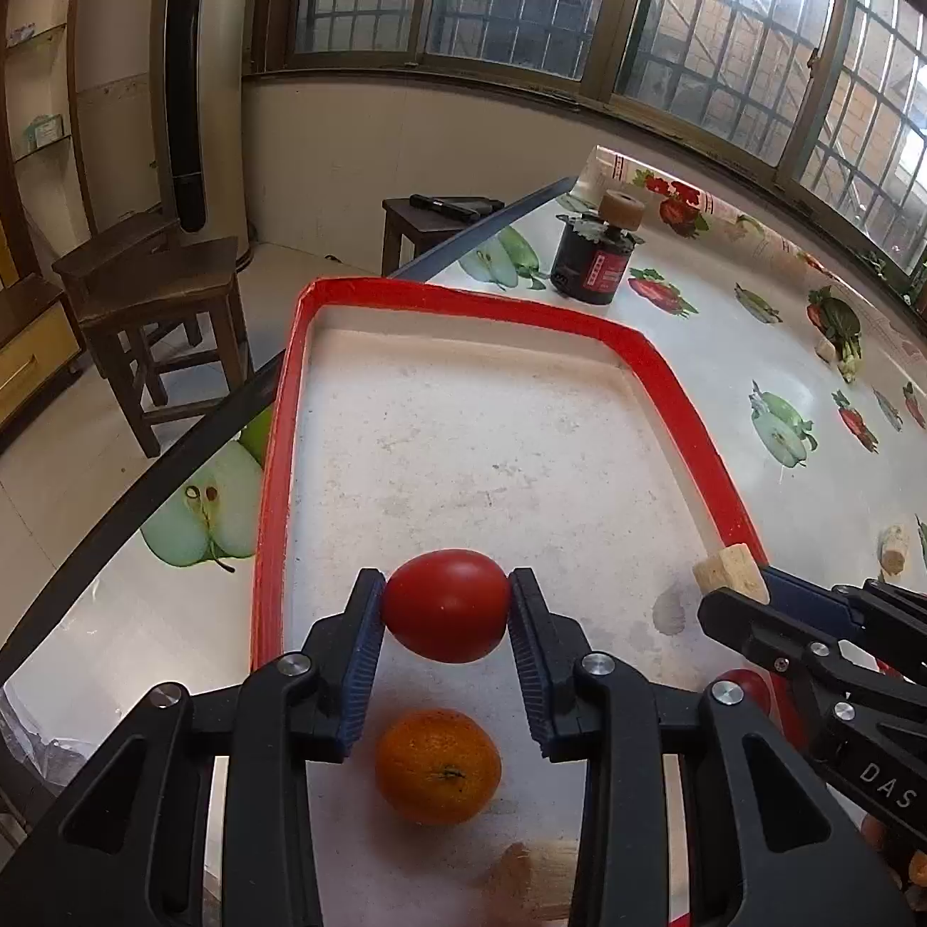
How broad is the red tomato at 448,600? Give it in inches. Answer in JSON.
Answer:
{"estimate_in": 1.3}
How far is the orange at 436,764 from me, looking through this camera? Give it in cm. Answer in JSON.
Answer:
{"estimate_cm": 9.4}
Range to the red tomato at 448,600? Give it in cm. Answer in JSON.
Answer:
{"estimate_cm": 10.4}
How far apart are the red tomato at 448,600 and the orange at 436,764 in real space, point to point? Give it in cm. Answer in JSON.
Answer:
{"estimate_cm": 4.5}
